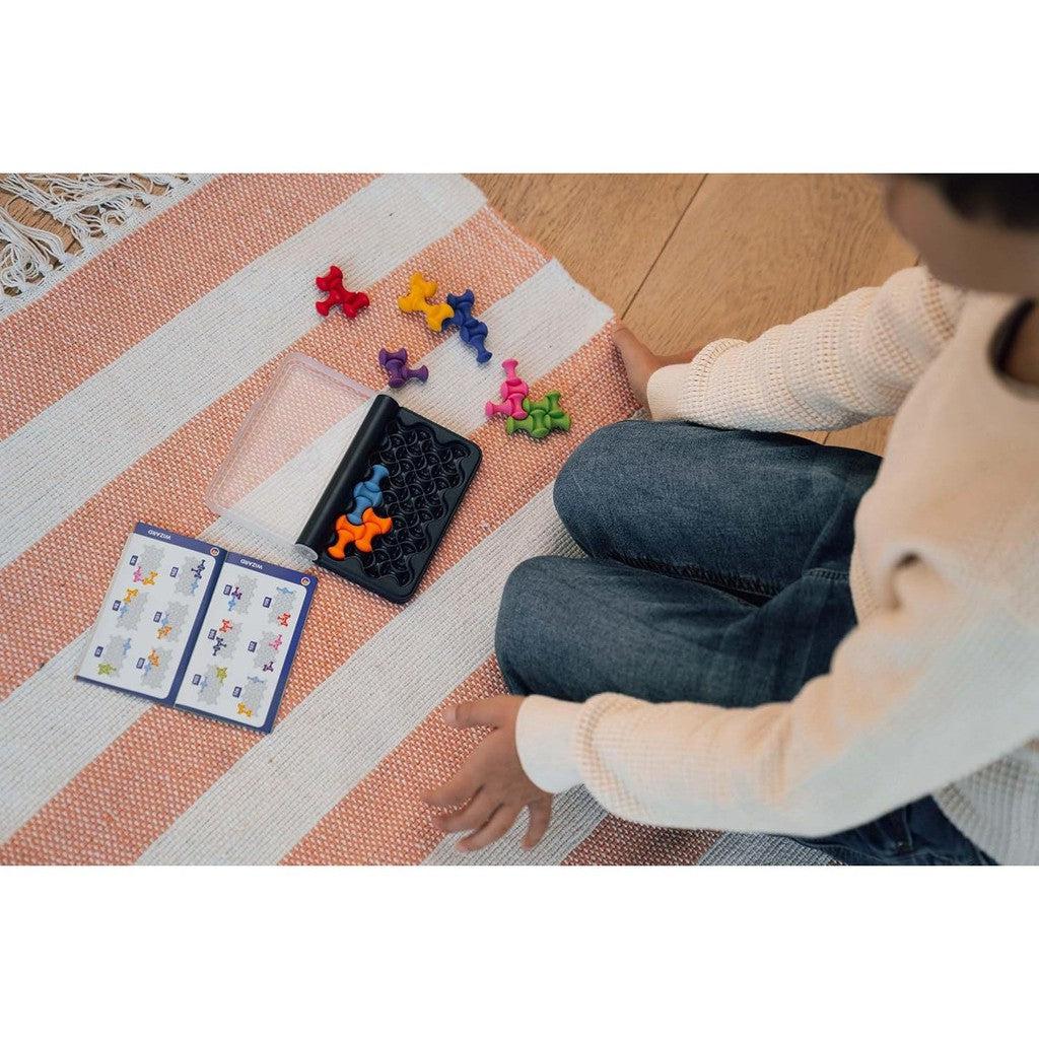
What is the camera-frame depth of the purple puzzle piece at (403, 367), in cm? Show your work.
Edge pixels: (380, 368), (428, 368)
Physical size parallel to the image plane ≈ 4.9 cm
Size in pixels = 428 − 380 = 48 px
Focal length ≈ 900 px
Distance from the camera = focal length × physical size ÷ size in pixels = 900 × 4.9 ÷ 48 = 91.9 cm
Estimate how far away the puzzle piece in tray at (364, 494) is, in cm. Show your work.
Edge pixels: (375, 464), (357, 522)
Physical size parallel to the image plane ≈ 6.0 cm
Size in pixels = √((375 − 357)² + (522 − 464)²) = 61 px
Distance from the camera = focal length × physical size ÷ size in pixels = 900 × 6.0 ÷ 61 = 88.5 cm
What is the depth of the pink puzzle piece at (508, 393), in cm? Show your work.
Edge pixels: (513, 358), (504, 420)
Physical size parallel to the image plane ≈ 6.4 cm
Size in pixels = √((513 − 504)² + (420 − 358)²) = 63 px
Distance from the camera = focal length × physical size ÷ size in pixels = 900 × 6.4 ÷ 63 = 91.4 cm
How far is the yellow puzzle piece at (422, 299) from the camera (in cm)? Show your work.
Edge pixels: (407, 287), (452, 317)
Physical size parallel to the image plane ≈ 5.7 cm
Size in pixels = √((452 − 407)² + (317 − 287)²) = 54 px
Distance from the camera = focal length × physical size ÷ size in pixels = 900 × 5.7 ÷ 54 = 95.0 cm
